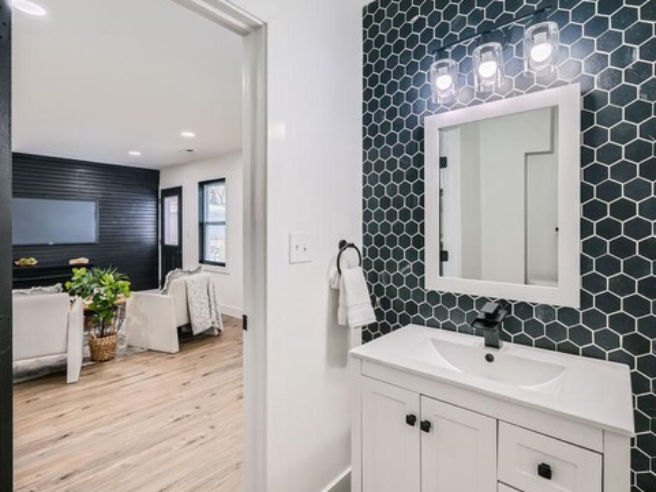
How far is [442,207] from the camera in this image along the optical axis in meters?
1.66

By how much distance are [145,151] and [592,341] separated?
5.94 m

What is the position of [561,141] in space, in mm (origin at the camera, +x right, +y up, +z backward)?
(862, 390, -1325)

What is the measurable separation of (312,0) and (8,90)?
4.10 feet

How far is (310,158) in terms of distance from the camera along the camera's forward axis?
1610mm

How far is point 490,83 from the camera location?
145 centimetres

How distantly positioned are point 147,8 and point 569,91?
2.06 m

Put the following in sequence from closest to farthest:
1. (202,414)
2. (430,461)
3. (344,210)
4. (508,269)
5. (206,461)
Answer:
(430,461) → (508,269) → (344,210) → (206,461) → (202,414)

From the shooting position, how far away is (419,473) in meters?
1.27

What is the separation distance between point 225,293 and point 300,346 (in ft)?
14.5

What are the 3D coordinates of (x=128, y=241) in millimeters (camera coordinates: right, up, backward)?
(-3741, 93, -6919)

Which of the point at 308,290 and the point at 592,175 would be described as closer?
the point at 592,175

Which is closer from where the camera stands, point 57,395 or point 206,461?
point 206,461

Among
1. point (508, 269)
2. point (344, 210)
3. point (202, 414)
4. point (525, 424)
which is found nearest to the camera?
point (525, 424)

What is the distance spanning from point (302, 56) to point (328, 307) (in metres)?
1.13

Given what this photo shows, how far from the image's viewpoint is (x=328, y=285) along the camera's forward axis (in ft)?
5.74

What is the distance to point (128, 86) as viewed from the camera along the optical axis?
9.82 feet

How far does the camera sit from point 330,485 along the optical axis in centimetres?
177

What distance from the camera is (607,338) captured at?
128 centimetres

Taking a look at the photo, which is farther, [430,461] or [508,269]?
[508,269]

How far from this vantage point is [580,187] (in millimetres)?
1308

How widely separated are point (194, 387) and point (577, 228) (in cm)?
299

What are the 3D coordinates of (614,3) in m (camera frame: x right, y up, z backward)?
(0.99, 0.84, -1.22)
